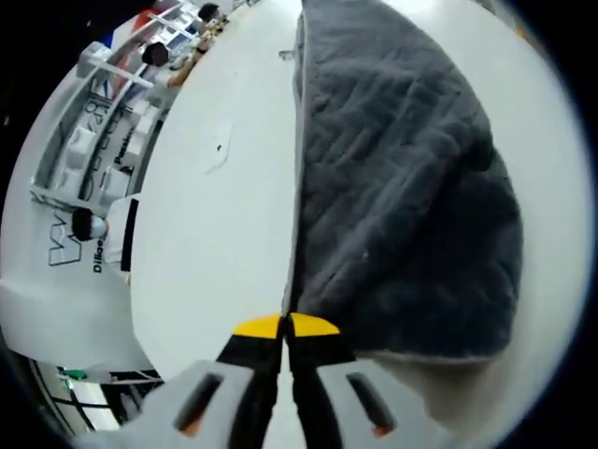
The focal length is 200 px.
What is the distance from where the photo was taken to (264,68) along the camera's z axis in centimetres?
27.7

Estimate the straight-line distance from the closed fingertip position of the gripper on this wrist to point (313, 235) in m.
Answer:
0.046

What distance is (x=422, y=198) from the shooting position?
88mm

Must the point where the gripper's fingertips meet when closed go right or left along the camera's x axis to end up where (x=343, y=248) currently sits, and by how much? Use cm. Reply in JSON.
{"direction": "right", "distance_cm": 3.1}

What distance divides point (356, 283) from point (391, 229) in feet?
0.121

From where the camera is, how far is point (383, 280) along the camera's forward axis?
10.2 centimetres

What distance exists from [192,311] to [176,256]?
109mm

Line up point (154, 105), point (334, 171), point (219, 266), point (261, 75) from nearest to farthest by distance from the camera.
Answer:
point (334, 171) → point (219, 266) → point (261, 75) → point (154, 105)

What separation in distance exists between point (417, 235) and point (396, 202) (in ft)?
0.070

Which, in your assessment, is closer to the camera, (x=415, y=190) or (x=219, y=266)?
(x=415, y=190)

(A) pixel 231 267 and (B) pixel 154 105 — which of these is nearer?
(A) pixel 231 267

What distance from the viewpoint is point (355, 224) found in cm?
11.4

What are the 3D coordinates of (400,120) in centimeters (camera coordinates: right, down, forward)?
(6.9, -6.8, 10.2)

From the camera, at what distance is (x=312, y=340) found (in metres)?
0.079

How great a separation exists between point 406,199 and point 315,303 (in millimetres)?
82

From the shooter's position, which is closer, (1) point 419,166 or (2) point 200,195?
(1) point 419,166

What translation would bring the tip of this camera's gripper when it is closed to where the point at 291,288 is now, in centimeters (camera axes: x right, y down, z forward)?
(0.0, -0.7, 0.4)

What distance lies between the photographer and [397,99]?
0.103 metres

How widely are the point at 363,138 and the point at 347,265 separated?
0.270 ft

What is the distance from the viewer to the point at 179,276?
281 mm

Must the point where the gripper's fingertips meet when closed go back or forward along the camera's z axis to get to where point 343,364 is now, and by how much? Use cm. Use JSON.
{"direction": "back", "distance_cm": 6.6}

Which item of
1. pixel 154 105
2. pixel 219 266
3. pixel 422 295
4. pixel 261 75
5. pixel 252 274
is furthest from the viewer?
pixel 154 105

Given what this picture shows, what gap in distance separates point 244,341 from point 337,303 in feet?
0.199

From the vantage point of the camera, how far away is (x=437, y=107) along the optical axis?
0.084 m

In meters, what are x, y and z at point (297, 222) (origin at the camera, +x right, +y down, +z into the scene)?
(0.002, -0.002, 0.136)

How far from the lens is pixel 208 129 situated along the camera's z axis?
0.332m

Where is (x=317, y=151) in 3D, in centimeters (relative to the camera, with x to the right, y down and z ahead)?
(1.6, -5.3, 13.7)
